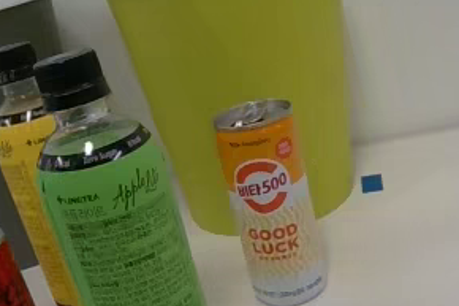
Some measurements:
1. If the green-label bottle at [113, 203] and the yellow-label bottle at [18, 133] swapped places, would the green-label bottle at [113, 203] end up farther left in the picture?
Yes
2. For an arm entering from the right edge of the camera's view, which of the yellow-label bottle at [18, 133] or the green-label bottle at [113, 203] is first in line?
The green-label bottle
